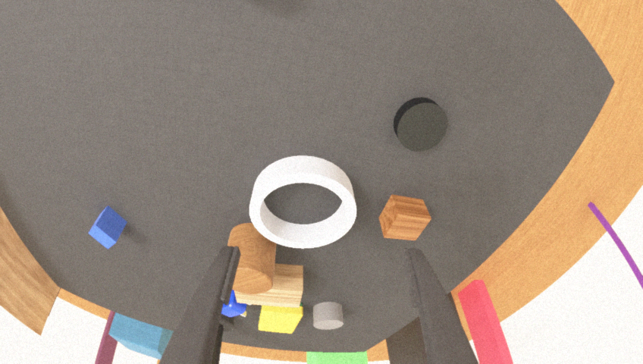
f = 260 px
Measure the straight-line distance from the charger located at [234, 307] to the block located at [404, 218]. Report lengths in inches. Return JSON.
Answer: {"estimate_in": 10.7}
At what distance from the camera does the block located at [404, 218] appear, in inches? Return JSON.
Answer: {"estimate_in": 9.1}
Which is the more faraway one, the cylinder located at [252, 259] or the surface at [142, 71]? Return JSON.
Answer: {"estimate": "cylinder located at [252, 259]"}
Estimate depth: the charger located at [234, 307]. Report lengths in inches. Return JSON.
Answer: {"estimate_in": 13.2}
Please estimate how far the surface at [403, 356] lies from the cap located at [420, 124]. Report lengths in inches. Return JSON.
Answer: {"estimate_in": 77.2}
